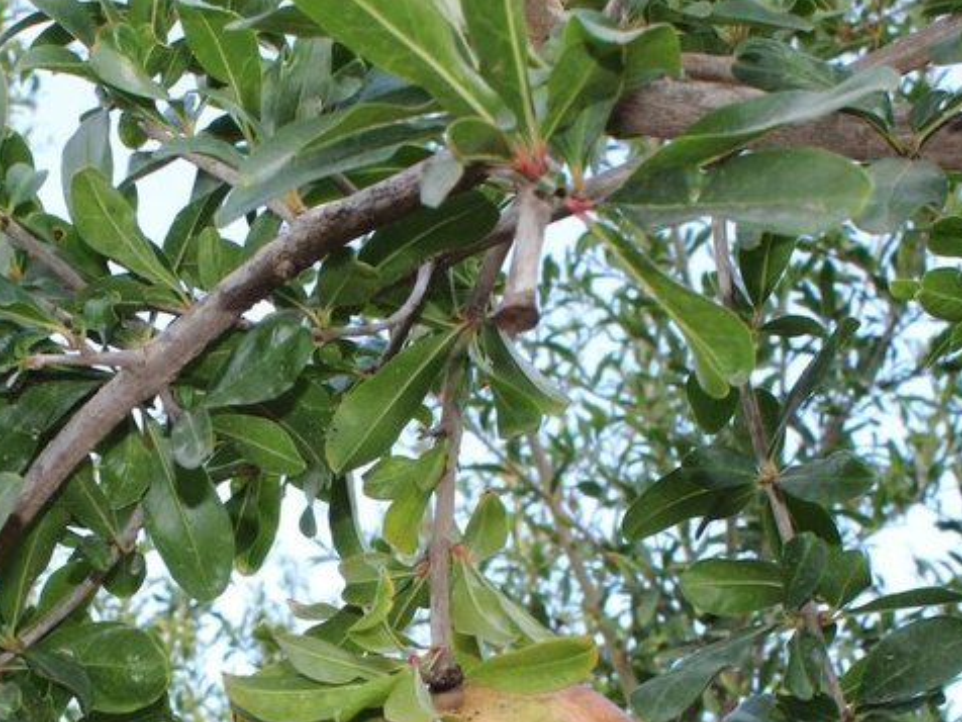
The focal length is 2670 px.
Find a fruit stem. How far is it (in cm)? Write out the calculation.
Pixel: (445, 543)
Opposite edges: (439, 684), (453, 371)
Apparent size = sqrt((453 - 439)**2 + (684 - 371)**2) = 313 px
Physical size ~ 7.3 cm
Depth = focal length * physical size / apparent size = 2670 * 7.3 / 313 = 62.3 cm
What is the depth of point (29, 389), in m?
0.651
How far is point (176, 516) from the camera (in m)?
0.668
